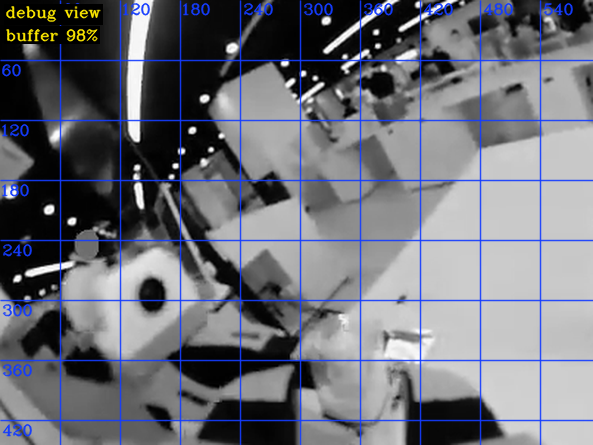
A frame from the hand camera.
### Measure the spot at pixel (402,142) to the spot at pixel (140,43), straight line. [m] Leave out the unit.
2.56

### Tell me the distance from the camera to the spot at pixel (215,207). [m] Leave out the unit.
5.41

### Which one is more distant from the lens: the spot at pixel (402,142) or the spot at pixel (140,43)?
spot at pixel (402,142)

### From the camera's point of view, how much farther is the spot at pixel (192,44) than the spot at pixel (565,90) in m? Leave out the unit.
1.91

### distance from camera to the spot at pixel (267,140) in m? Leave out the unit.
4.59

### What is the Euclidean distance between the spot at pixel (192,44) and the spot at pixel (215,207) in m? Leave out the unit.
2.89

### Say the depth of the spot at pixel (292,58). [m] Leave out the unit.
4.88

